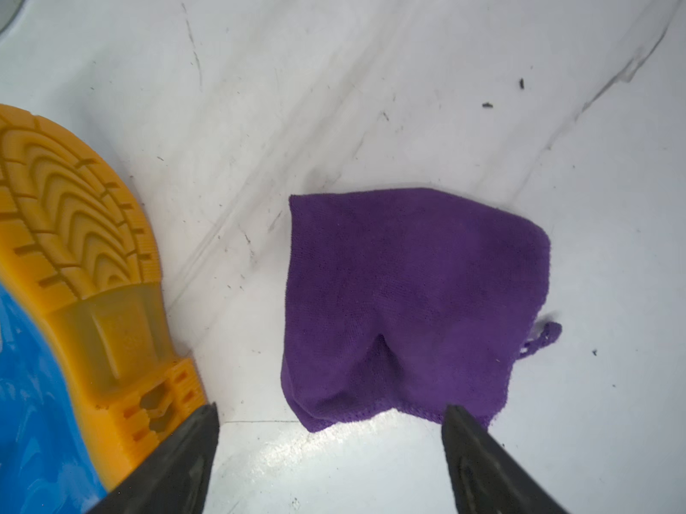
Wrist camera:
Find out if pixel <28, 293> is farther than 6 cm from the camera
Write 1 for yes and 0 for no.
1
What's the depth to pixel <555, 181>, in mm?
about 167 mm
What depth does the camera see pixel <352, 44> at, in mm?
about 185 mm
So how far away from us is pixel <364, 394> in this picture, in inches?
about 6.2 in
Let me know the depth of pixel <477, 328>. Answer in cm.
about 14.6 cm
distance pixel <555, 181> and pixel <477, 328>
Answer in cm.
about 9.3 cm
